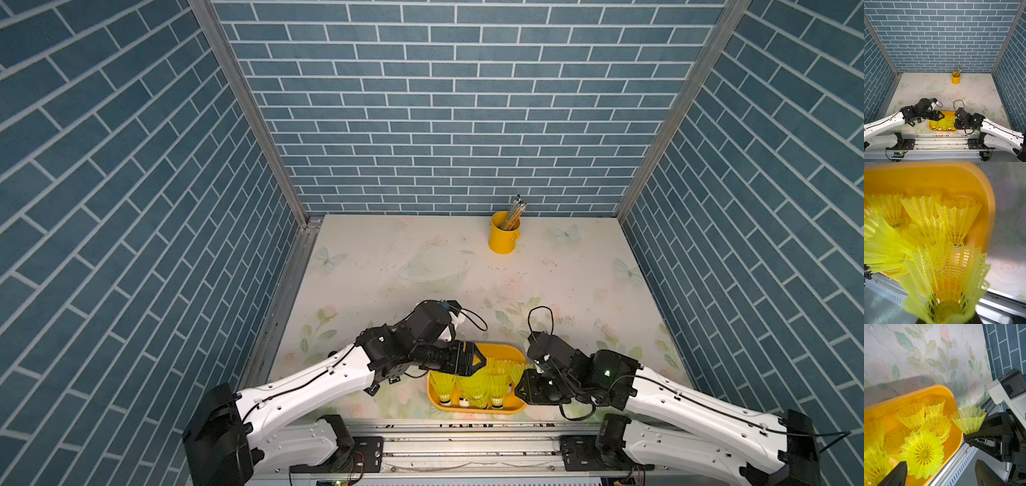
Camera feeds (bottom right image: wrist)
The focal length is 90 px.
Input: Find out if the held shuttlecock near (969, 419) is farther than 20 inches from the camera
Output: No
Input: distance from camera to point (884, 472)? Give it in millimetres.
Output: 132 millimetres
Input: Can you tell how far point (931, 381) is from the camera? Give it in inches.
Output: 10.8 inches
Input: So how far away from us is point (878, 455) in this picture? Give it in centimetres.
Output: 13.2 centimetres
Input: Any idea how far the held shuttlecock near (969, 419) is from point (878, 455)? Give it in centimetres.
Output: 16.9 centimetres
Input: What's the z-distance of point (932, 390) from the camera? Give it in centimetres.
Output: 20.1 centimetres
